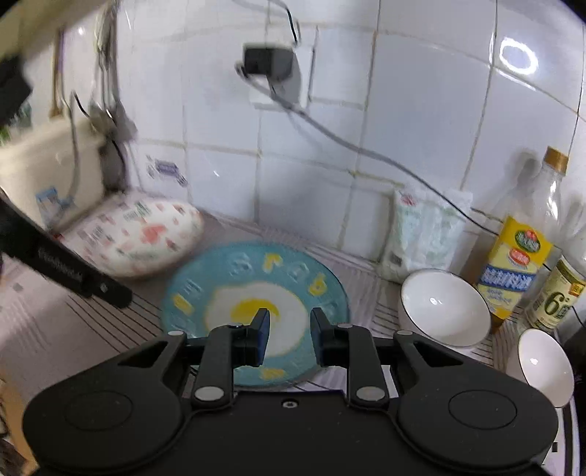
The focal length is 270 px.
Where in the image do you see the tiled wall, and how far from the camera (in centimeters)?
(403, 110), 29.4 centimeters

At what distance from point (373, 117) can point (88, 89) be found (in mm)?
675

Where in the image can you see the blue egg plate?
(205, 289)

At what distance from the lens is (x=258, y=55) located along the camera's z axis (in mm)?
251

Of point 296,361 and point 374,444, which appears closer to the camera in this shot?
point 374,444

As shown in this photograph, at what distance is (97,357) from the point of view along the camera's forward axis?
0.235 metres

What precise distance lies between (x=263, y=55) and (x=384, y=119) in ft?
0.566

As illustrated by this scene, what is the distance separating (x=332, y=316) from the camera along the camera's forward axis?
0.292 m

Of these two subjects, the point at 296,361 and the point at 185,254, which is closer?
the point at 296,361

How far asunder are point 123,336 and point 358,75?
43.3cm

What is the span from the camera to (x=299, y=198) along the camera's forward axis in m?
0.427

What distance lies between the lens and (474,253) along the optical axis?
13.88 inches

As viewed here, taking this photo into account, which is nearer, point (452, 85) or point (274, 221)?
point (452, 85)

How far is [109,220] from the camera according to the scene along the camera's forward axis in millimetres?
406

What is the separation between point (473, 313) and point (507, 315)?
0.074 metres

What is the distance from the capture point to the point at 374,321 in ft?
1.059

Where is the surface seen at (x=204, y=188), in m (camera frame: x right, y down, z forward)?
(-0.166, -0.122, 0.488)

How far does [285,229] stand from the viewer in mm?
468

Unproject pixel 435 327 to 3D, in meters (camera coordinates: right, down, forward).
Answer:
(0.182, 0.094, 0.303)
